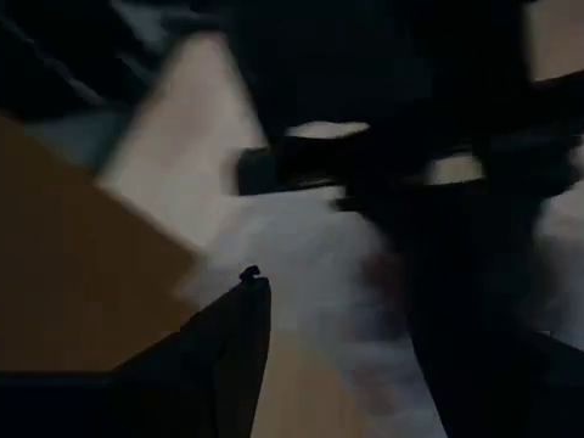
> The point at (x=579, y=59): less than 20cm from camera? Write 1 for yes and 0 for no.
0
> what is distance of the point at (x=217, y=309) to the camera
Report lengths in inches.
~3.2in.
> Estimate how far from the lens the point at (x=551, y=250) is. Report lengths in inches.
~9.5in.
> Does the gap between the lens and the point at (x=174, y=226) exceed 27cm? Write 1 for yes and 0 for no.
1
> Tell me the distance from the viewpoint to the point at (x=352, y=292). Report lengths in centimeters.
~28.2cm.
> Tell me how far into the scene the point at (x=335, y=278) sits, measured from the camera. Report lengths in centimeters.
~29.4cm.
